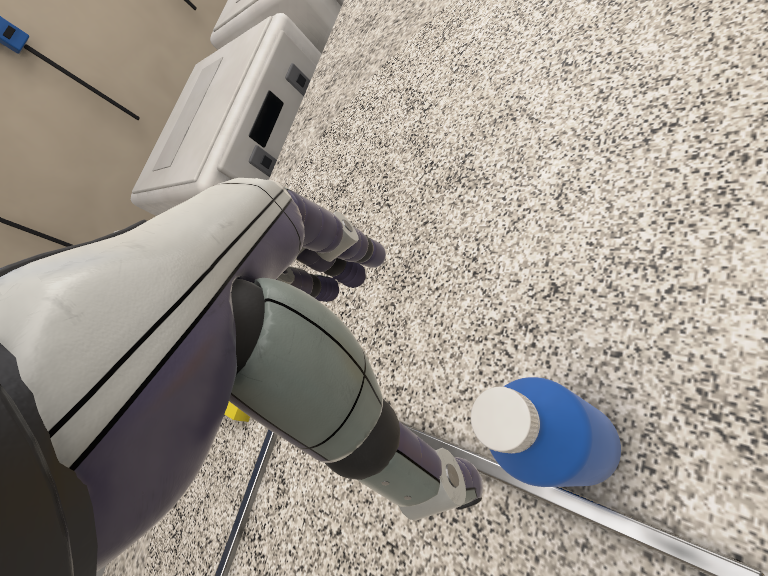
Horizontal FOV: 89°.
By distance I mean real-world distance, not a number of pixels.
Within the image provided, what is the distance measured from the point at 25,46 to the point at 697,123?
2.86m

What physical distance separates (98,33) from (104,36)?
29mm

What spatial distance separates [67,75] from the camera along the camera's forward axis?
6.991 ft

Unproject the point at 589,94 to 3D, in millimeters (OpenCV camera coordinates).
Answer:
(298, -281, 570)

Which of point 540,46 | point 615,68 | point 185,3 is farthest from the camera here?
point 185,3

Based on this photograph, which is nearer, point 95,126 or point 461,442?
point 461,442

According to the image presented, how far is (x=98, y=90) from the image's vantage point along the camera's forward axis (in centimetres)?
228.9

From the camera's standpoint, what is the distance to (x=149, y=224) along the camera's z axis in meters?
0.08

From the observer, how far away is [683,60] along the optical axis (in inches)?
19.87

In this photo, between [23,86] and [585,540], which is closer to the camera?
[585,540]

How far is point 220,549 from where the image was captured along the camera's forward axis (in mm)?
684

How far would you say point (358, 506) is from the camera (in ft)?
1.81

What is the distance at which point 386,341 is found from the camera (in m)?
0.63

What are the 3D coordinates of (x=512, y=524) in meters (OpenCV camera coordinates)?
(0.141, 0.259, 0.431)

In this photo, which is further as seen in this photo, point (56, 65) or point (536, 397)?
point (56, 65)

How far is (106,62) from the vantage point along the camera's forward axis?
2305mm

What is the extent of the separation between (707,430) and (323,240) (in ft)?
1.36

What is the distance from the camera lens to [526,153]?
59.9 cm

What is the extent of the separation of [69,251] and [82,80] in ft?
9.49

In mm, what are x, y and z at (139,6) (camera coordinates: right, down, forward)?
(-1493, -1719, 2400)

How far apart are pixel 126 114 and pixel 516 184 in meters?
2.69

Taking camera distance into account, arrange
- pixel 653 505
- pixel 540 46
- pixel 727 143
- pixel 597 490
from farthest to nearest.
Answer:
pixel 540 46
pixel 727 143
pixel 597 490
pixel 653 505
